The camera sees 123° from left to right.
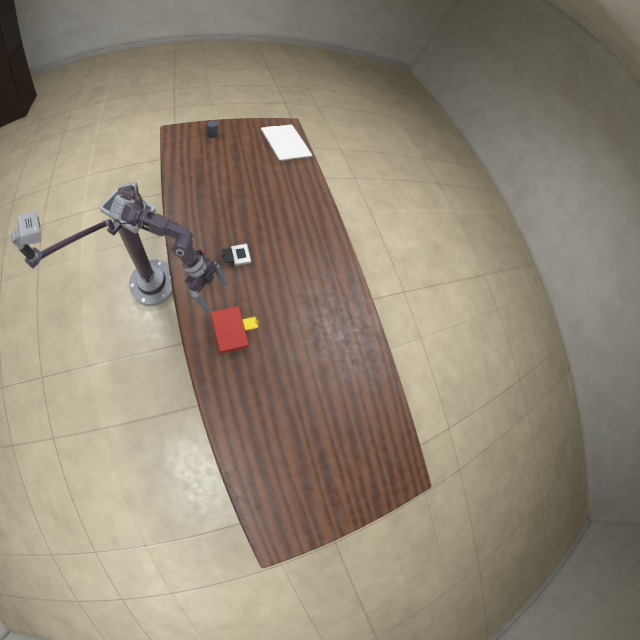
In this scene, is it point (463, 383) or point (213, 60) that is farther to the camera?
point (213, 60)

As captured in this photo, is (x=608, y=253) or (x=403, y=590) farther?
(x=608, y=253)

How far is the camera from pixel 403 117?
148.45 inches

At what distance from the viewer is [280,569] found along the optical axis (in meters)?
1.67

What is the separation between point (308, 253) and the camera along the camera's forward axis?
1.54 m

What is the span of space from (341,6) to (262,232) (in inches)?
201.56

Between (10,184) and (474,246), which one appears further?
(474,246)

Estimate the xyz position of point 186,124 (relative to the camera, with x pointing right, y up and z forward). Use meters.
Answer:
(-0.882, 1.292, 1.540)

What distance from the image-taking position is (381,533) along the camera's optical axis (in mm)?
1985

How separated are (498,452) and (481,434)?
1.258ft

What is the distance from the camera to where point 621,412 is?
2.65 meters

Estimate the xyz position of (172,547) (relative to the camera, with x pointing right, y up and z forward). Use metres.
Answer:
(-1.036, -1.597, 1.483)

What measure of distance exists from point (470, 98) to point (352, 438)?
18.890 feet

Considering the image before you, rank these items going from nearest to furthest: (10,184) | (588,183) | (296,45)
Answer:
(10,184), (588,183), (296,45)

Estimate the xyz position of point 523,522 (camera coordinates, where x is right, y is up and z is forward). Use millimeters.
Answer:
(2518, -2506, 2475)

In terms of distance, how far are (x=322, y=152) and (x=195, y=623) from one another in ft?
15.03

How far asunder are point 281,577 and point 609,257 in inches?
203.96

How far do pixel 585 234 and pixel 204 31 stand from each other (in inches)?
257.79

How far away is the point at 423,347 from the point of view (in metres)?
2.60

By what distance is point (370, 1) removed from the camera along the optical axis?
2955 millimetres

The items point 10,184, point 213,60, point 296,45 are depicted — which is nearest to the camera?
point 10,184

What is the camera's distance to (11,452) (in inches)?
47.52

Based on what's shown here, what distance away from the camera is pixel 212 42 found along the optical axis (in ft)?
10.15
